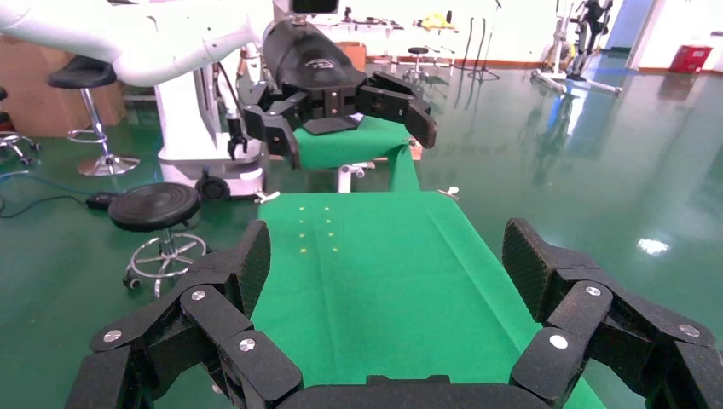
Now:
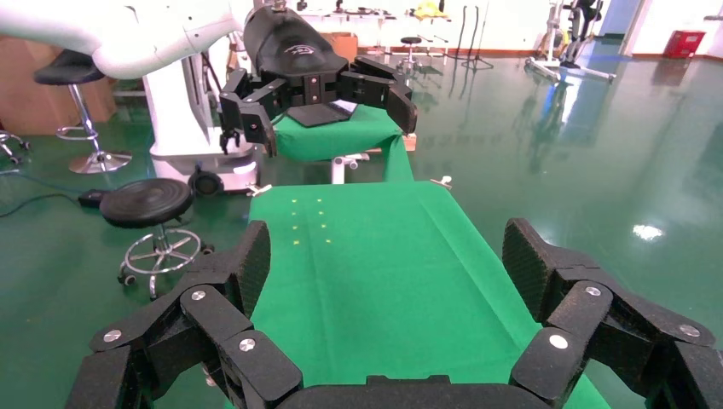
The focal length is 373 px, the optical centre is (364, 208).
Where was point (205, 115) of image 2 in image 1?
[214, 121]
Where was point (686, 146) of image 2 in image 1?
[693, 160]
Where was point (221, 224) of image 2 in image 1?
[226, 229]
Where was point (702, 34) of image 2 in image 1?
[708, 49]
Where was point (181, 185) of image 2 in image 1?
[188, 189]
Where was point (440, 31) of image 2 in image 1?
[447, 42]
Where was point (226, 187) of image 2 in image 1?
[232, 193]
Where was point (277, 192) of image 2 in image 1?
[285, 200]
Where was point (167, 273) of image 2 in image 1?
[172, 277]
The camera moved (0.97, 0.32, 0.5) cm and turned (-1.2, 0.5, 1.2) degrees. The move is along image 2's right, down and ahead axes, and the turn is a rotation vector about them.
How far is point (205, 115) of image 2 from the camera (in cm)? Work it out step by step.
Same point in image 1: (214, 121)
Lens distortion: small
With the camera's turn undone = (214, 121) rotated by (1.2, -0.5, -1.2) degrees = (208, 116)
Parallax in x = 208 - 205 = 3 px, too small to triangulate
Depth ~ 182.8 cm
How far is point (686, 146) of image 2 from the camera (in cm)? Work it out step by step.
Same point in image 1: (693, 160)
Lens distortion: small
With the camera's turn undone = (693, 160) rotated by (1.2, -0.5, -1.2) degrees = (687, 146)
Parallax in x = 687 - 686 = 1 px, too small to triangulate
Depth ~ 280.4 cm
